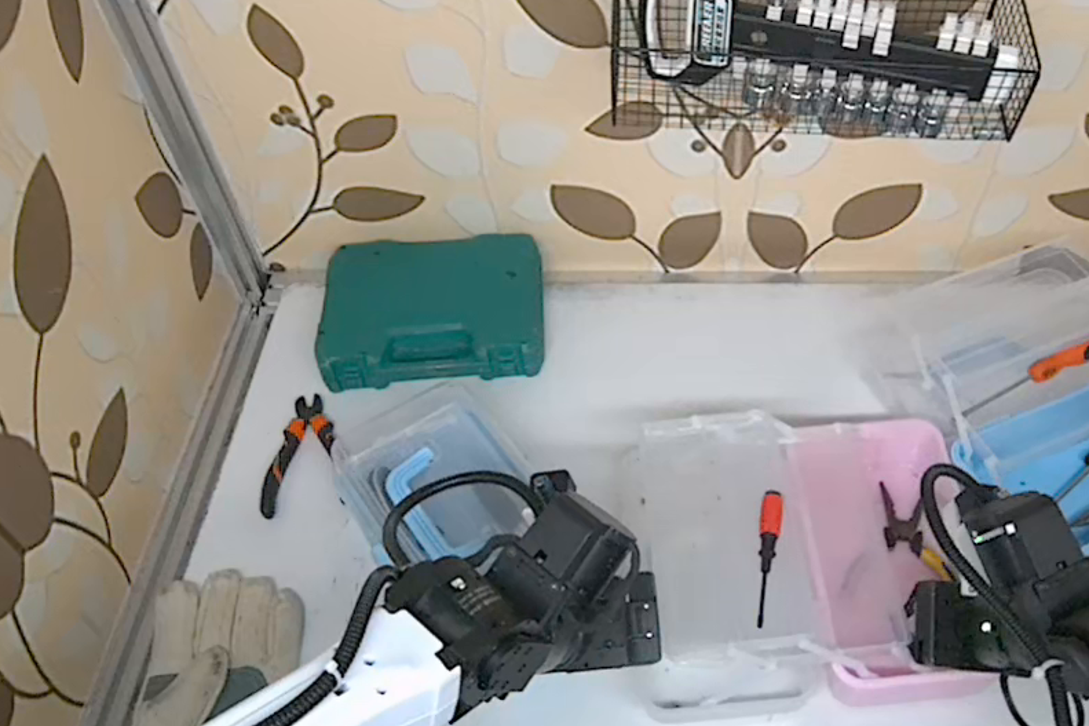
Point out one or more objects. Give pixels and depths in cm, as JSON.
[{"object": "black socket wrench set", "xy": [817, 59], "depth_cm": 86.7}, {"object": "green plastic tool case", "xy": [399, 310], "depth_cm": 115.8}]
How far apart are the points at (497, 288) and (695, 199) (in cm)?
25.3
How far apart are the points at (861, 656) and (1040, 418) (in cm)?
33.8
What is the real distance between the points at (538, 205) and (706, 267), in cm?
22.0
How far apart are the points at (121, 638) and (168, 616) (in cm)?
8.7
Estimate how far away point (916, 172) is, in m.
1.146
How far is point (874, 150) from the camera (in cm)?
112.5
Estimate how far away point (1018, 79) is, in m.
0.849
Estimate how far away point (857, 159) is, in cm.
112.8
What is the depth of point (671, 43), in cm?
88.6
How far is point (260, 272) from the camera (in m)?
1.256
